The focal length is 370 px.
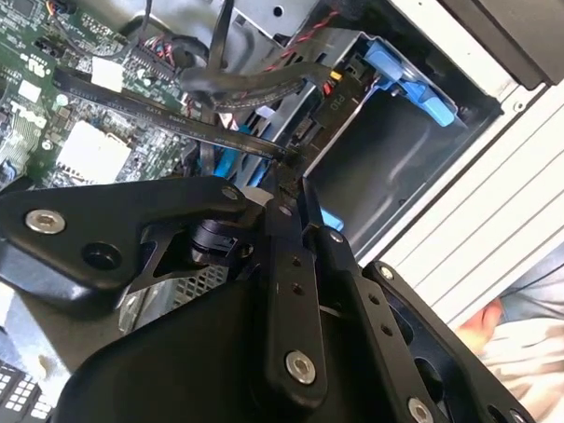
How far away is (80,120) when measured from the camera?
277 mm

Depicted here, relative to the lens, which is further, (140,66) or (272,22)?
(140,66)

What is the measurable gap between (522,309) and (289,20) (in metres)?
0.70

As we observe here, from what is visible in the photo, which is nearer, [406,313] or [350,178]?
[406,313]

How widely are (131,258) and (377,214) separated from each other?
153mm

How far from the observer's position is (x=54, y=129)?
28.3 cm

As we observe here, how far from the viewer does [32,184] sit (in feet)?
0.98

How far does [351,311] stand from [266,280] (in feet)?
0.07

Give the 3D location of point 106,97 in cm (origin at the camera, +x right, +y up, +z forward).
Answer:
(-6.4, 4.2, 13.2)

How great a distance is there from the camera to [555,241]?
414 mm

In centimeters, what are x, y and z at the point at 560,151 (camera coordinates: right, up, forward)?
(27.0, 5.8, 35.7)

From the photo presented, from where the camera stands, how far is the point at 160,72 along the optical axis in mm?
267

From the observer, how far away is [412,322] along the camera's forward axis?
0.339ft

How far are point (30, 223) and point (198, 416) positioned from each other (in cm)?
4.5

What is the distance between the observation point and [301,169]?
0.15 metres

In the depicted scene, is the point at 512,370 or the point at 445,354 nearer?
the point at 445,354

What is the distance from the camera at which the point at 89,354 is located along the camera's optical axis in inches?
2.49

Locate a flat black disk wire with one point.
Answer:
(164, 109)
